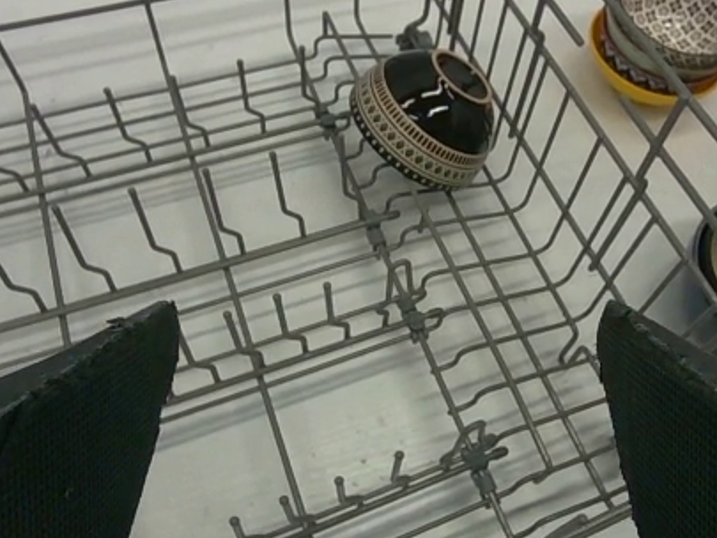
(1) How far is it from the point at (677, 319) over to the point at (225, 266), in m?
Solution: It comes to 0.342 m.
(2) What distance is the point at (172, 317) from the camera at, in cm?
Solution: I'd say 15.2 cm.
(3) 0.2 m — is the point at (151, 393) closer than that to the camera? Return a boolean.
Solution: true
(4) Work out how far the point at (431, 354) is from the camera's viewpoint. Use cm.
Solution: Roughly 48.5 cm.
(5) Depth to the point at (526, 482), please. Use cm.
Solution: The depth is 42.7 cm.
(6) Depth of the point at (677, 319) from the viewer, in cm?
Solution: Roughly 51.1 cm.
